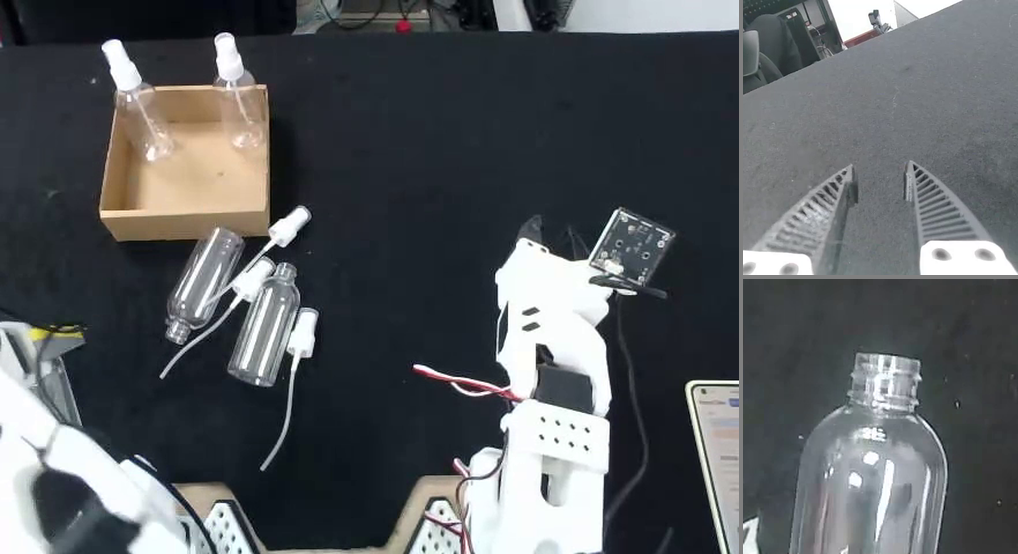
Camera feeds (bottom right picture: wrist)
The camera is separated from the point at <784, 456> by 175 mm.
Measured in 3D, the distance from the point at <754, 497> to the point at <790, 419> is 28 mm.
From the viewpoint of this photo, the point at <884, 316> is 172 mm away.
